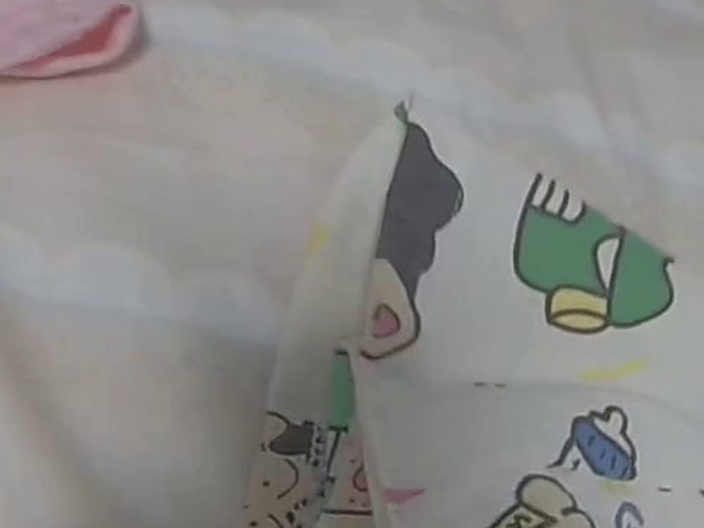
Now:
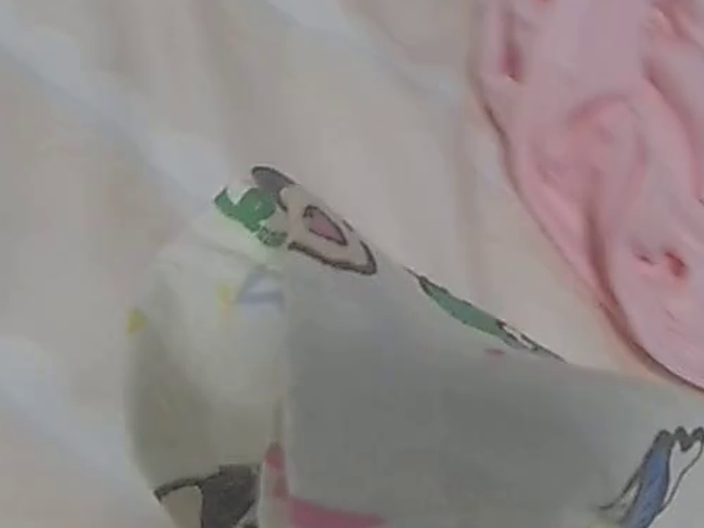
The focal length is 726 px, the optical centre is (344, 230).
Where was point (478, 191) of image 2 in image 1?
out of view
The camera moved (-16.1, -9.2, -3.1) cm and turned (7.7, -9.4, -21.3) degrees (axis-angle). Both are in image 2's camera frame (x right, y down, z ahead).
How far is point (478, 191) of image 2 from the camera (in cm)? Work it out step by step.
In image 1: out of view, so can't triangulate
Estimated depth ~ 22.7 cm
